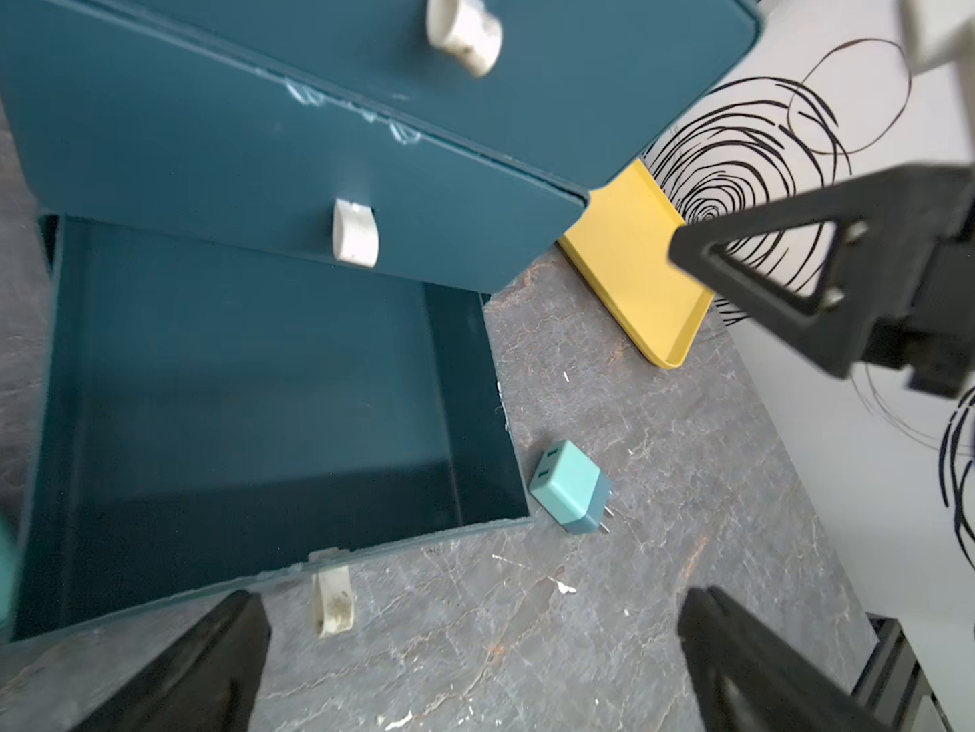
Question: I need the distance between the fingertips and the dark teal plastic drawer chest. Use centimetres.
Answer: 16.9

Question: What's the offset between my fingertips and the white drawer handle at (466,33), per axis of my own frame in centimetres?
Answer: left by 0.1, up by 10.3, forward by 6.2

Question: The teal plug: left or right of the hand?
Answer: right

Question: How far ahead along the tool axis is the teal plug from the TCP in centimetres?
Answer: 16.3

